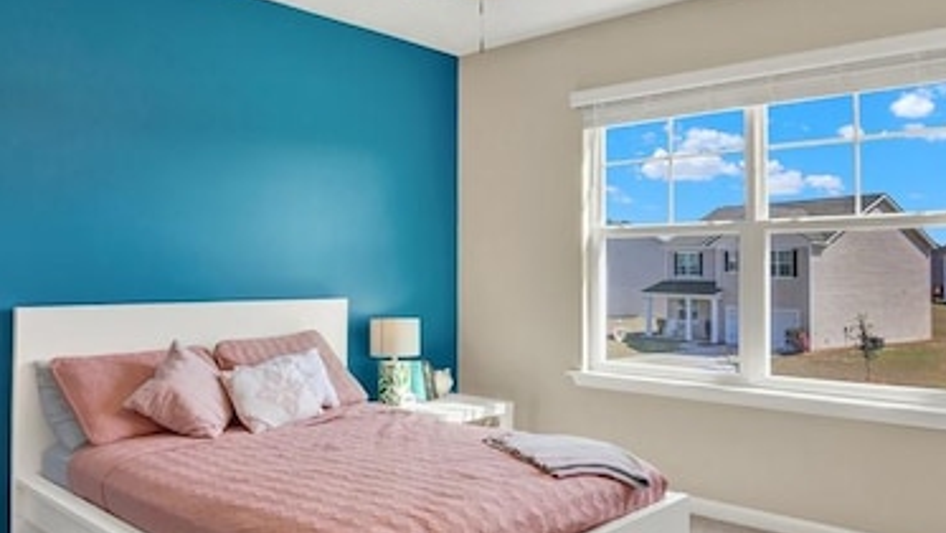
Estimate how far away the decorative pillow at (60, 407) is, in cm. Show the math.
Edges: (35, 365), (76, 449)
Real size ≈ 37.2 cm
Size in the image = √((76 − 35)² + (449 − 365)²) = 93 px
Focal length ≈ 800 px
Depth = focal length × real size / size in the image = 800 × 37.2 / 93 = 320.0 cm
